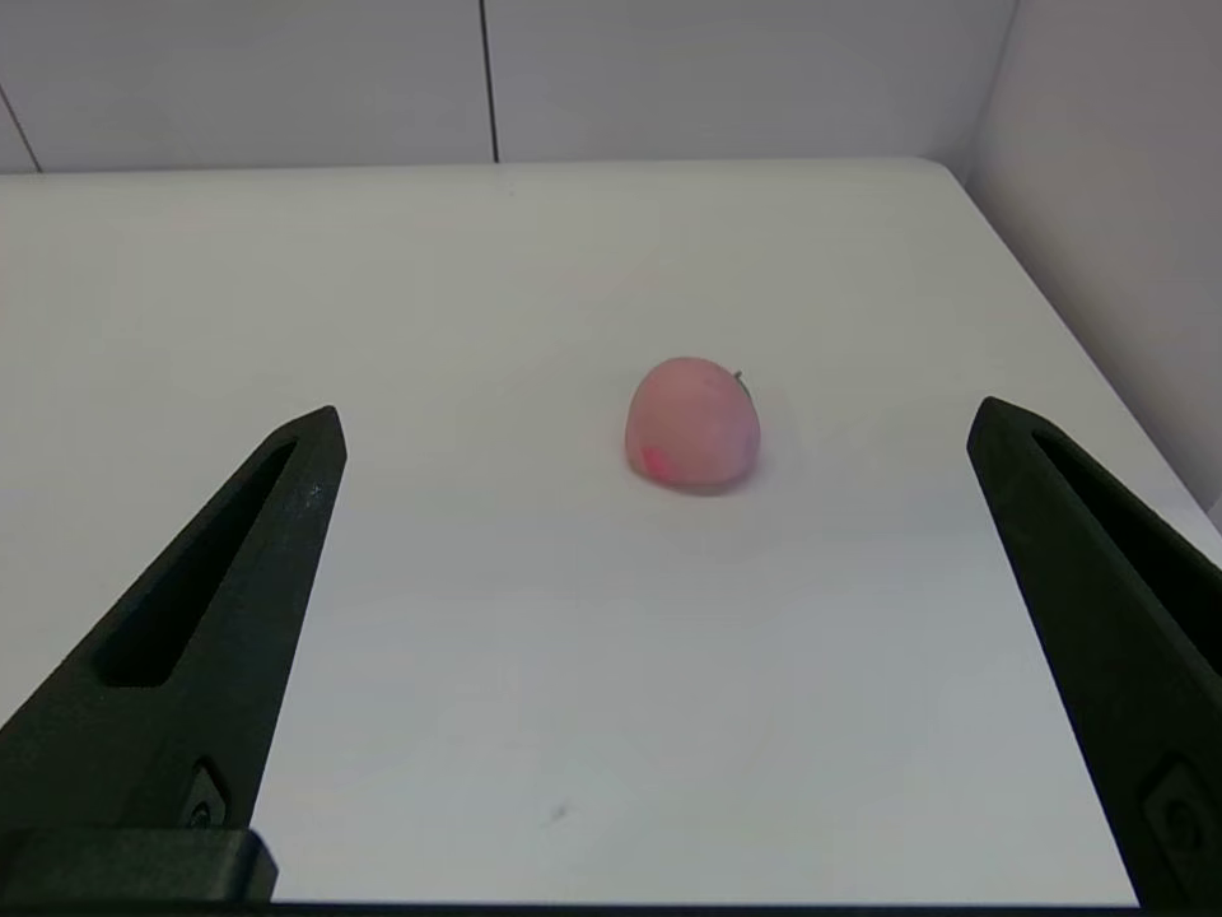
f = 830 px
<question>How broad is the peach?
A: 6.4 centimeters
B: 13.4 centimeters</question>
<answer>A</answer>
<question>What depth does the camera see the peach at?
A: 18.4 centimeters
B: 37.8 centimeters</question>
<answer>B</answer>
